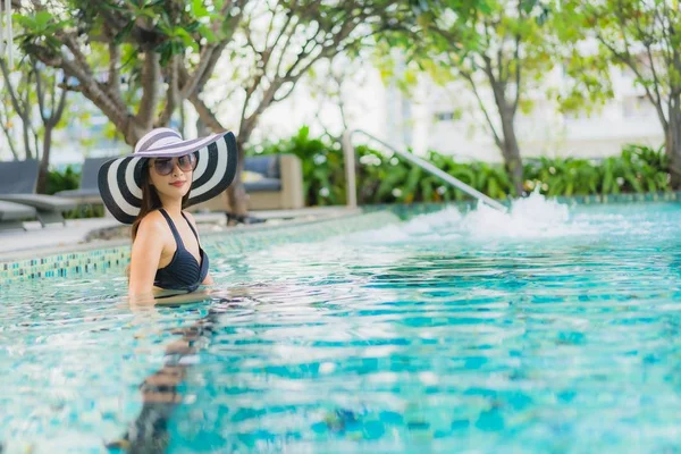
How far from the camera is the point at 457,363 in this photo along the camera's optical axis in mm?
2510

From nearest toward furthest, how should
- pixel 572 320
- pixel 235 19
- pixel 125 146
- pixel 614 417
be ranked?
pixel 614 417 → pixel 572 320 → pixel 235 19 → pixel 125 146

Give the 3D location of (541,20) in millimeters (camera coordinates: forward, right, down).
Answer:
(7680, 1709, -1748)

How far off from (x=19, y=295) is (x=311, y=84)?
1439cm

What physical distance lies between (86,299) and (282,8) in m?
6.00

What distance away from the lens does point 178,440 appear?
1982 millimetres

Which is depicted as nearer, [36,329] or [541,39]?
[36,329]

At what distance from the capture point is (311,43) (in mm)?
10867

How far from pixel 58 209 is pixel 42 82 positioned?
6843 mm

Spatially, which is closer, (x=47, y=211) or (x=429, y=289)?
(x=429, y=289)

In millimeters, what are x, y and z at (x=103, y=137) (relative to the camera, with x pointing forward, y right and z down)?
(19797, -5175, -1949)

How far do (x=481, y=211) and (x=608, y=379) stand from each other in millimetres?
7694

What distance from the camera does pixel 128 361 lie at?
275cm

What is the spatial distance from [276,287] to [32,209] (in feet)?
19.0

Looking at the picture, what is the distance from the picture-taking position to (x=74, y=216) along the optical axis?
1541 centimetres

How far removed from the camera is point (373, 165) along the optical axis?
52.8ft

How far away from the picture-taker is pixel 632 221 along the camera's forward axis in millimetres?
8781

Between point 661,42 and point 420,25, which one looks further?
point 661,42

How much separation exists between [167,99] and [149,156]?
524 centimetres

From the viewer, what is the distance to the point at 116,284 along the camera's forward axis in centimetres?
530

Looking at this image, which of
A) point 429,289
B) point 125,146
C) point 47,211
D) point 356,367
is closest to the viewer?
point 356,367

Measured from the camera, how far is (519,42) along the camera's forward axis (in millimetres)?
14859

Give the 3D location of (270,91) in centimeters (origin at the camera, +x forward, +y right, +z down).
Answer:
(983, -76, -147)
